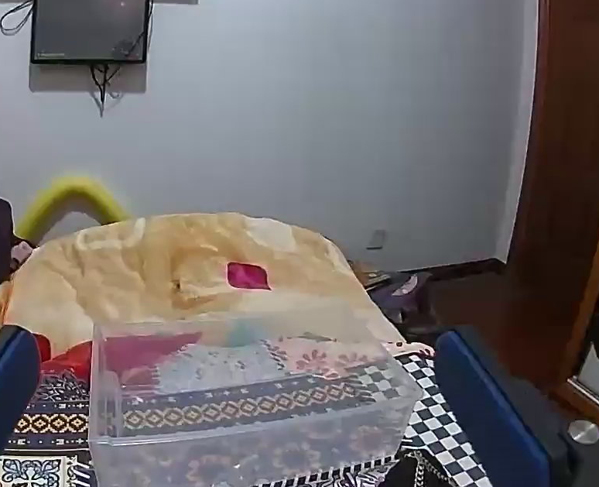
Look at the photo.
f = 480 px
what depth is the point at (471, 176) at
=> 2306 millimeters.
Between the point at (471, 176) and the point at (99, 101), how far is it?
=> About 1779 millimeters, straight-line.
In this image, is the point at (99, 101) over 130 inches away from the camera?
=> no
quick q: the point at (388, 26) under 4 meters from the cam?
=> yes
